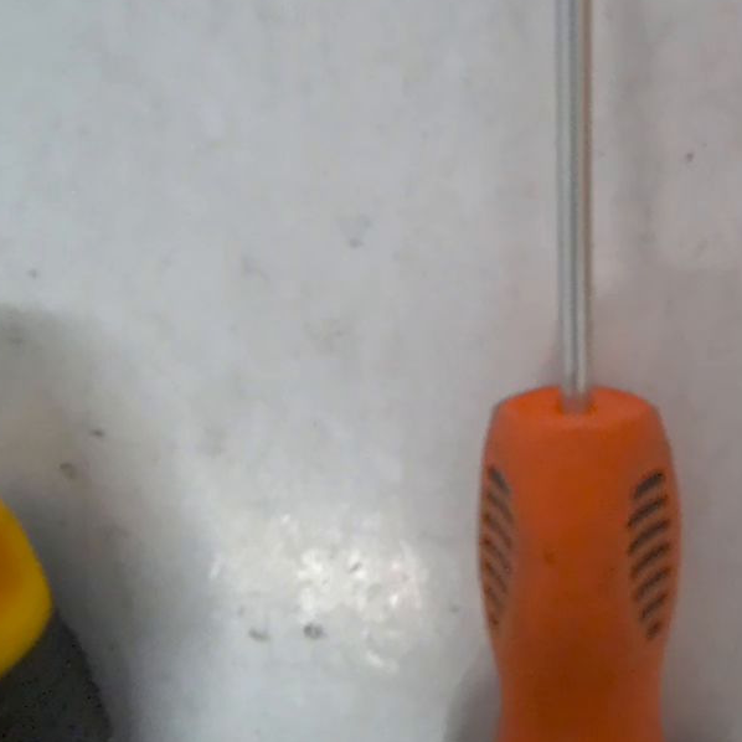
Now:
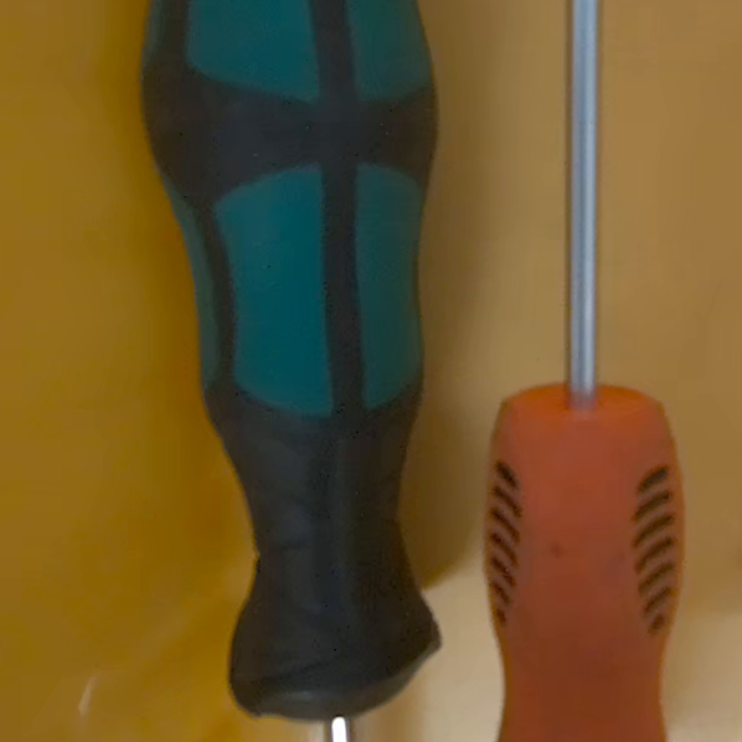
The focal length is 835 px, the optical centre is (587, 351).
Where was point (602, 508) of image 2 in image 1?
moved
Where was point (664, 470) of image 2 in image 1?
moved
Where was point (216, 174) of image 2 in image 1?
out of view
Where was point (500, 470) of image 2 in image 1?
moved
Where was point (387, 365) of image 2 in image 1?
out of view
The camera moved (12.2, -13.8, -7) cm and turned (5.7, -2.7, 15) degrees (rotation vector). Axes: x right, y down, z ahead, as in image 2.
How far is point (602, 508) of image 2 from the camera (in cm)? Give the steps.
Match in image 1: it moved, so can't triangulate
Estimated depth ~ 7.6 cm
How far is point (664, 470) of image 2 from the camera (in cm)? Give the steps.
Match in image 1: it moved, so can't triangulate
Estimated depth ~ 7.9 cm
